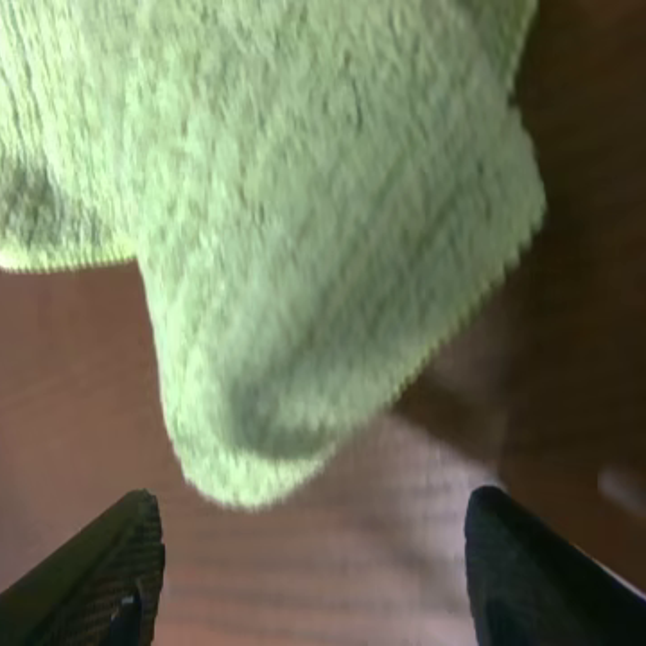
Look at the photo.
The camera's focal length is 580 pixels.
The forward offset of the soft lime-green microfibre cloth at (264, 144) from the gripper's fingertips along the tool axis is 3 cm.
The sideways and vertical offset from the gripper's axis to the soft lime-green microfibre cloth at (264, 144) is 1 cm to the left and 6 cm up.
